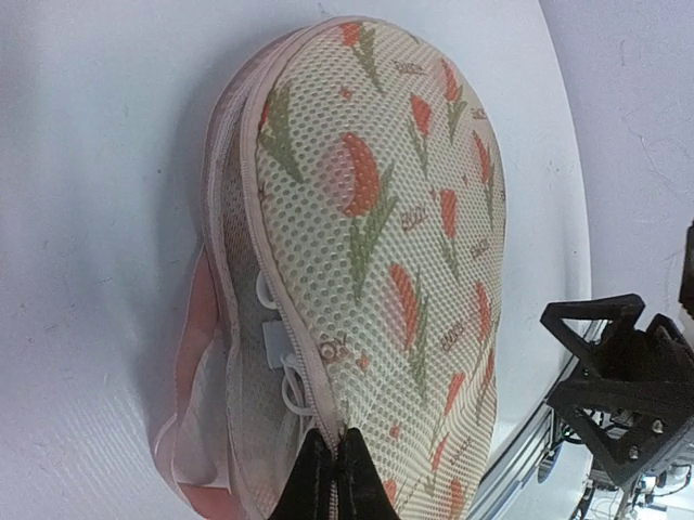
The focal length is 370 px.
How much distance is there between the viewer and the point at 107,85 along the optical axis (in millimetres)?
128

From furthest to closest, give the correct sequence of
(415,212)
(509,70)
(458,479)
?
(509,70) → (458,479) → (415,212)

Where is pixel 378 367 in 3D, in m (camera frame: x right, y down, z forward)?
(0.013, 0.036, 0.115)

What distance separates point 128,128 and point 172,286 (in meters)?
0.072

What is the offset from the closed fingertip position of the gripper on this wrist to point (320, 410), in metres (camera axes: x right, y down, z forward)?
(-0.004, -0.011, 0.001)

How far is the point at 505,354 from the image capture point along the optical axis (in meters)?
0.333

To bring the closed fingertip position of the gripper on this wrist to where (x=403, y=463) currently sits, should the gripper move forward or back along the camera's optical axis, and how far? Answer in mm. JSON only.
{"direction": "forward", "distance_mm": 31}

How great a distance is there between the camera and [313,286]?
0.348ft

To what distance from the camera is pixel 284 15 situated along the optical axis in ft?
0.593

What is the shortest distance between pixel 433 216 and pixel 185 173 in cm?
10.9

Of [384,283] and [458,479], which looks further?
[458,479]

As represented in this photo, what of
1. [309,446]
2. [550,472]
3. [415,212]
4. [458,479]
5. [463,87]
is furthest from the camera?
[550,472]

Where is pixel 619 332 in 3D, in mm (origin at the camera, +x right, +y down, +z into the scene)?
(204, 56, 211)

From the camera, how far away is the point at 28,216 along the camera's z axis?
11.2 centimetres

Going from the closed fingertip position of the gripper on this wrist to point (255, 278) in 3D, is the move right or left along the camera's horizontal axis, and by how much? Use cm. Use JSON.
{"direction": "left", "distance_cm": 2.6}

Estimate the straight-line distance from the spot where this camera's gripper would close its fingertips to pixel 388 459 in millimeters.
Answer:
36

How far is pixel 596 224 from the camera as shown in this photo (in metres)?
0.530

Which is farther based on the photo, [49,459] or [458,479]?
[458,479]

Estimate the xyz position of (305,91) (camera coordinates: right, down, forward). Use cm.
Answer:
(-1.2, -5.8, 12.4)

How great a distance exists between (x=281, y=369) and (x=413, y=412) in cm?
5.3

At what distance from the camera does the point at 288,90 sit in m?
0.122

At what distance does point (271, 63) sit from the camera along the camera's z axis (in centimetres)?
12.5

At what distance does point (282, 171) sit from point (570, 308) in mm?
221

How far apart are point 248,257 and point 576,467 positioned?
0.810 m

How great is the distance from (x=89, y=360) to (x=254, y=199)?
101 mm

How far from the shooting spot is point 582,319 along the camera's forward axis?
8.67 inches

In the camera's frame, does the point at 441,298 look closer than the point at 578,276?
Yes
